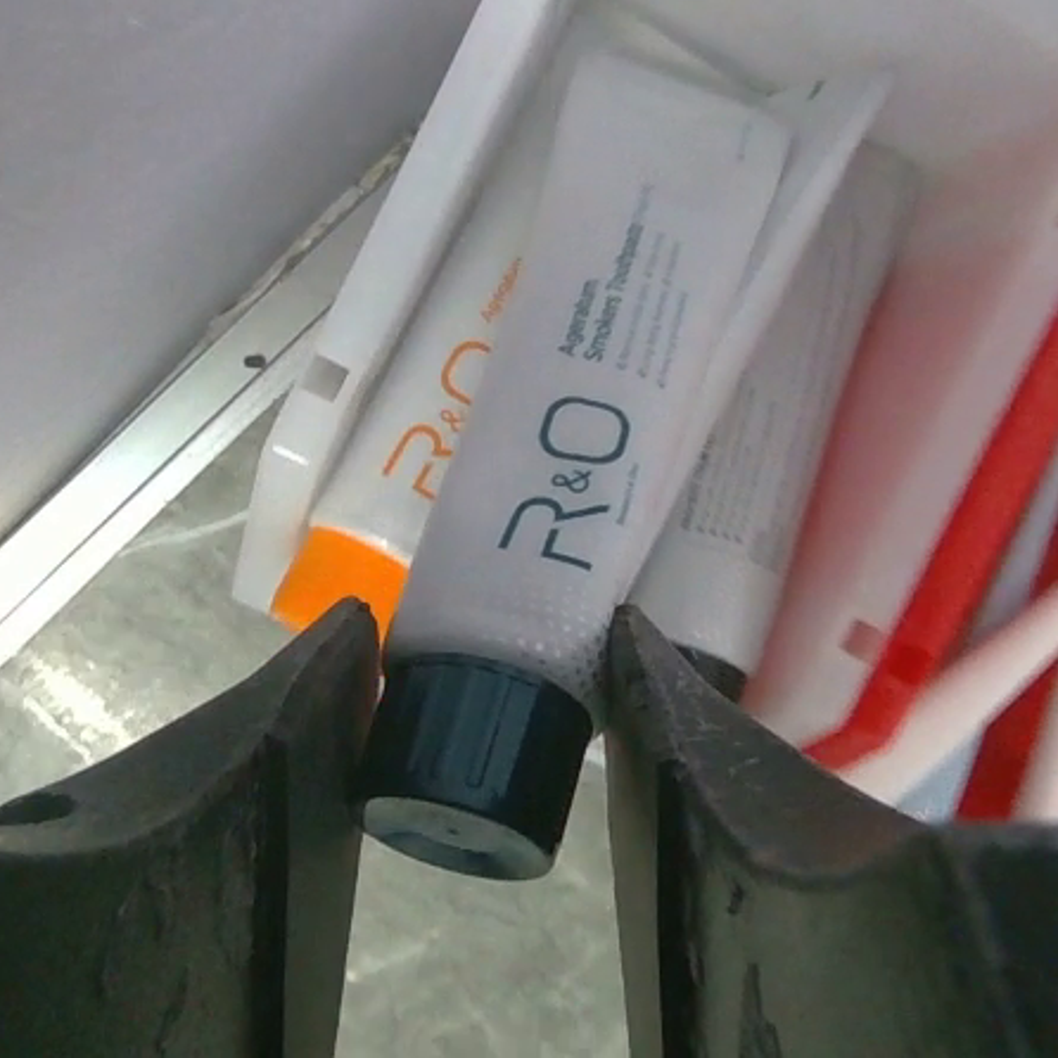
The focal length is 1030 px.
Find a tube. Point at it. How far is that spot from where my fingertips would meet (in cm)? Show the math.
Where the fingertips would meet: pixel (491, 616), depth ≈ 14.9 cm
Tube: pixel (672, 155), depth ≈ 17.8 cm
Ahead = object depth - fingertip depth = 17.8 - 14.9 = 2.9 cm
Right of the fingertips ≈ 3.0 cm
Down from the fingertips ≈ -7.7 cm
Straight-line distance = √(ahead² + right² + down²) = √(2.9² + 3.0² + (-7.7)²) = 8.8 cm
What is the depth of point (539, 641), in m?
0.14
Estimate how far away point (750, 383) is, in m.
0.22
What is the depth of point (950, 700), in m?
0.22
